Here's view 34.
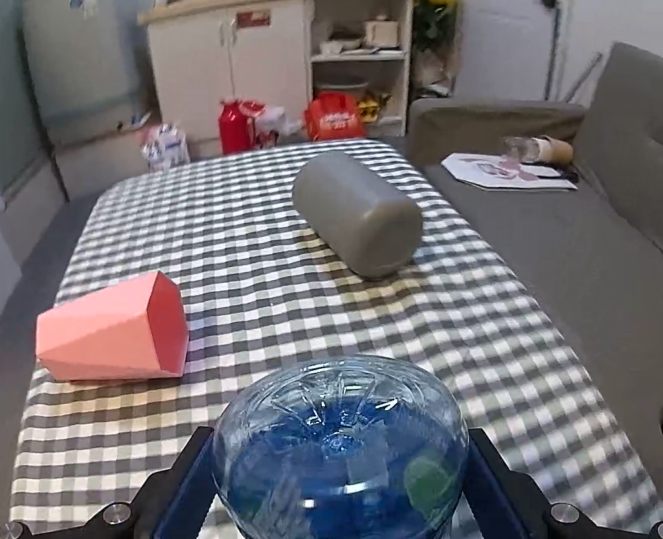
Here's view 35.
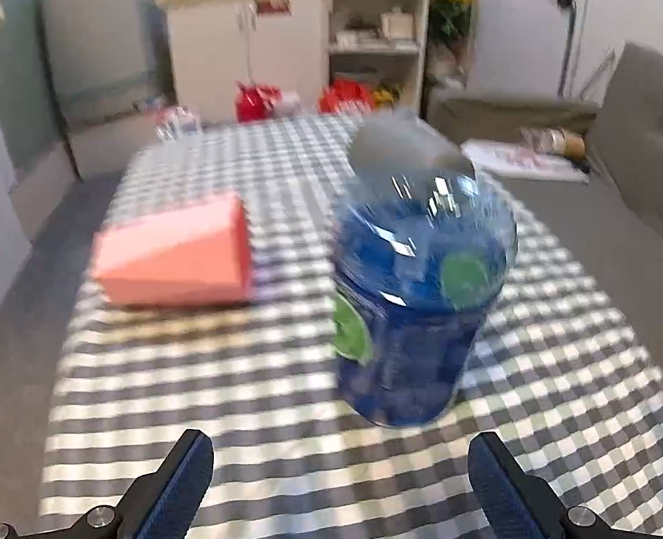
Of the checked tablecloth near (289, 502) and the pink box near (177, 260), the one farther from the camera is the pink box.
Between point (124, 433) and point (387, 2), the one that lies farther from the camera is point (387, 2).
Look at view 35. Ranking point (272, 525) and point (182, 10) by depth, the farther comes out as point (182, 10).
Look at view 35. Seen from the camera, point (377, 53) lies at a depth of 1896 mm.
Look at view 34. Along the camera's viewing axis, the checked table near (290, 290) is 304 mm out.
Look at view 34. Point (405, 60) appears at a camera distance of 1833 mm.
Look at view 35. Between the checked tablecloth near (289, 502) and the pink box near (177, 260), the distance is 148 mm.
